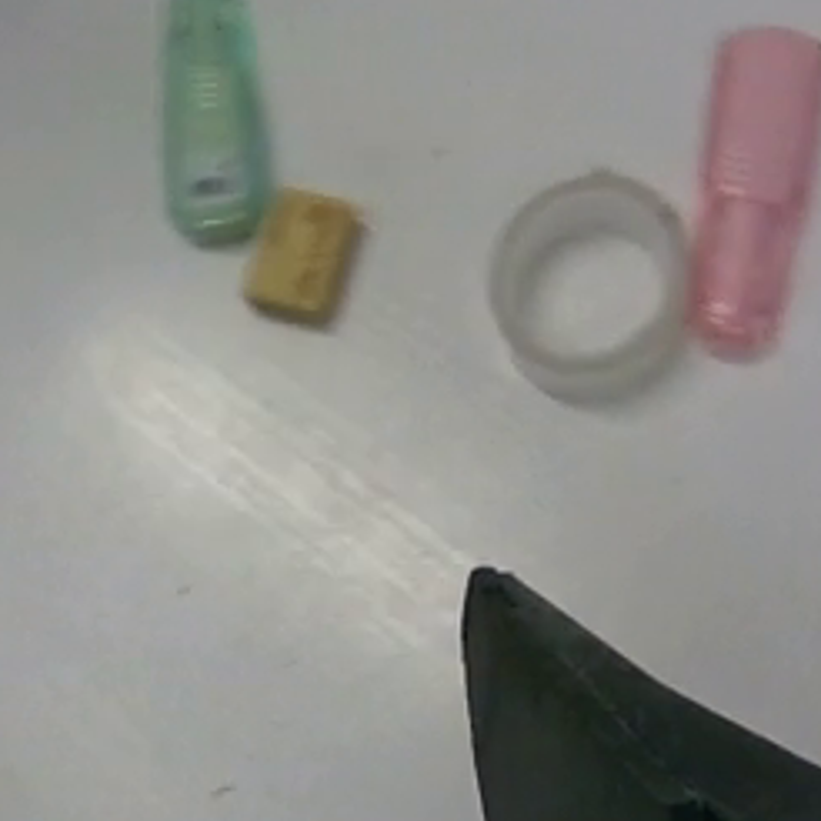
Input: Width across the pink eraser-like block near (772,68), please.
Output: 0.026 m.
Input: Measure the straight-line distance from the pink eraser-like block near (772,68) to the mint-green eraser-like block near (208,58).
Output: 0.150 m.
